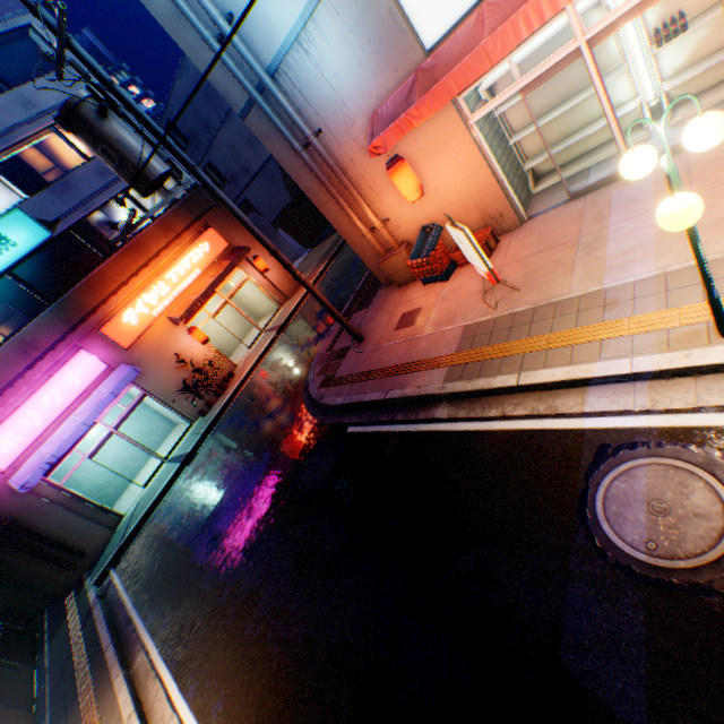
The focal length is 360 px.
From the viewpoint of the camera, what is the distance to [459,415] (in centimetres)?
588

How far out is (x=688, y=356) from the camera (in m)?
3.90

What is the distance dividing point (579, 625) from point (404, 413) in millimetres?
4058

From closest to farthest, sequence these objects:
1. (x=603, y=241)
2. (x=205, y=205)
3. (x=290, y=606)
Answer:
1. (x=290, y=606)
2. (x=603, y=241)
3. (x=205, y=205)

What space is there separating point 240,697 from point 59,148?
63.6ft

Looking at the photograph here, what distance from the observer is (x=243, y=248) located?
59.2 feet

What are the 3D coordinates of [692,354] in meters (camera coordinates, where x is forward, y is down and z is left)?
(3.89, -0.08, -3.55)

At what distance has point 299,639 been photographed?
5.12 m

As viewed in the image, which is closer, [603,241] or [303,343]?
[603,241]

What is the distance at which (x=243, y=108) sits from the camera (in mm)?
8648

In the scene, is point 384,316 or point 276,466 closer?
point 276,466

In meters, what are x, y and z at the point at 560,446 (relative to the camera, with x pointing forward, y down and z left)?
(4.43, 1.03, -2.43)

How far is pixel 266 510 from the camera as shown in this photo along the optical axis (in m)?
7.90

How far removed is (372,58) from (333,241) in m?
16.2

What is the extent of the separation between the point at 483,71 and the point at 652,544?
21.4ft

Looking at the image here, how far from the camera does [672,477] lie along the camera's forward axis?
3.48 metres

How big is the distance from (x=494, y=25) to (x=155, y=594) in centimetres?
1307

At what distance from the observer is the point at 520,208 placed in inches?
318

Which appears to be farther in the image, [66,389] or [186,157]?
[66,389]

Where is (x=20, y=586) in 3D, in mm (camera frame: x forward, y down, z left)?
(12367, 7672, 11652)

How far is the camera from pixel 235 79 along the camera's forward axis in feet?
25.7

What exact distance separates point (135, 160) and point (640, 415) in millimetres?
8711

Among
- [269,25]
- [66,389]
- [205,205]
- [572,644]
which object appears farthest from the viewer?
[205,205]
